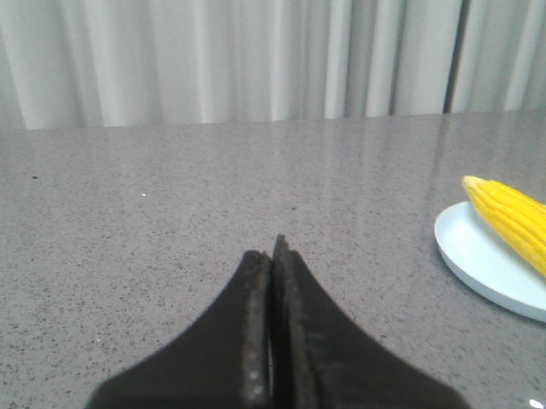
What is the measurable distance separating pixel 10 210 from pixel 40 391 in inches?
11.26

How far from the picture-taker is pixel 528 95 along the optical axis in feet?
2.830

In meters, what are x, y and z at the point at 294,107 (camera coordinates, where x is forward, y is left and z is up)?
(0.807, -0.041, 0.150)

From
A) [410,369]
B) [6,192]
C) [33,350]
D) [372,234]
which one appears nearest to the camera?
[410,369]

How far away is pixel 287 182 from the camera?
558 mm

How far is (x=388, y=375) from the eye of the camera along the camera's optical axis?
0.064 metres

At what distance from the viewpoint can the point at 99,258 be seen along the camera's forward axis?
0.409 meters

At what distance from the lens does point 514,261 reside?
40.0 centimetres

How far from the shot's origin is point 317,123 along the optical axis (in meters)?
0.788

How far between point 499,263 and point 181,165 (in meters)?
0.420

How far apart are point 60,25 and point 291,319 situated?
76.9cm

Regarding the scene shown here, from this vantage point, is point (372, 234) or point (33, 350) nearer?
point (33, 350)

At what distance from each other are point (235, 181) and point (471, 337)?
339 mm

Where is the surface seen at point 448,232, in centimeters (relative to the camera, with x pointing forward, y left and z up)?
(43.4, -18.0, -4.8)

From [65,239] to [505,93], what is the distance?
83.3 cm

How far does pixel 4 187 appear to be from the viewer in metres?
0.549

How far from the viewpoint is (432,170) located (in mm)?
593

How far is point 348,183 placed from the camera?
0.557 metres

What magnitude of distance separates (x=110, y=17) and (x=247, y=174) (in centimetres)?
35.8

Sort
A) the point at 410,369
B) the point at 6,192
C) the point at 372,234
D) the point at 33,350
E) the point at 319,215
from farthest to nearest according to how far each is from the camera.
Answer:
the point at 6,192 → the point at 319,215 → the point at 372,234 → the point at 33,350 → the point at 410,369

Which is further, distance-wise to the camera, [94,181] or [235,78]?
[235,78]

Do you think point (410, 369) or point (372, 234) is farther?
point (372, 234)

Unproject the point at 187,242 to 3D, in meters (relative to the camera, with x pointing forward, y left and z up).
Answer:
(0.434, 0.090, -0.059)
